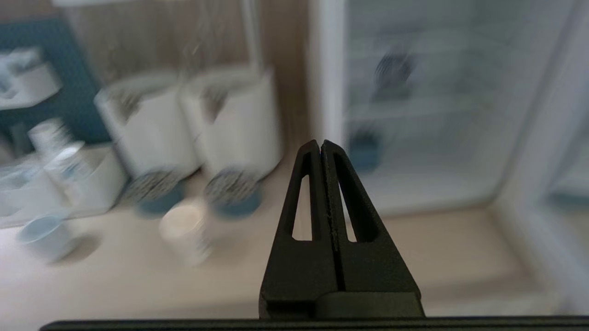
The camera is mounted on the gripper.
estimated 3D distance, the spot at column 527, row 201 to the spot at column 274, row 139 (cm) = 53.8
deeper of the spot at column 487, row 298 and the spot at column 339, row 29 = spot at column 487, row 298
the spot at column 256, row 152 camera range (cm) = 72.1
